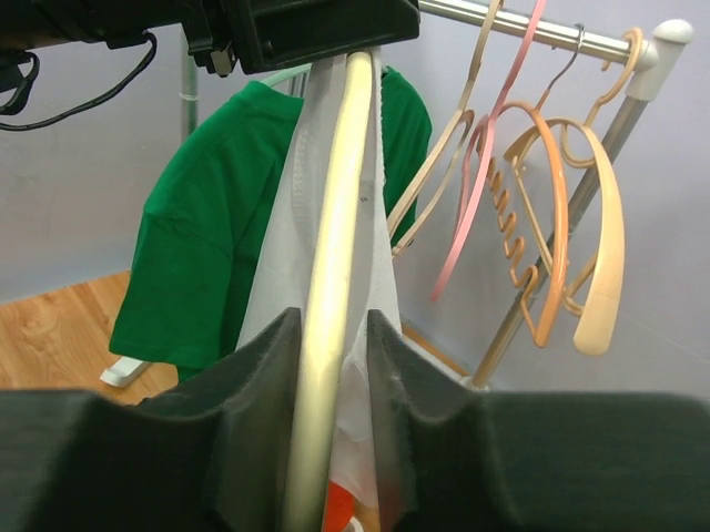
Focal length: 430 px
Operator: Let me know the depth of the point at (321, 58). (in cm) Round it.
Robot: Looks like 20cm.
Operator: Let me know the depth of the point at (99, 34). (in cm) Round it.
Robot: Looks like 19cm.
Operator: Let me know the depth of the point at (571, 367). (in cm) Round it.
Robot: Looks like 68cm.
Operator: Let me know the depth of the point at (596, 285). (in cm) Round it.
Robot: Looks like 31cm.
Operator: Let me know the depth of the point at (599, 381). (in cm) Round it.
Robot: Looks like 66cm.
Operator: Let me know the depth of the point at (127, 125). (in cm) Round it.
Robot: Looks like 72cm.
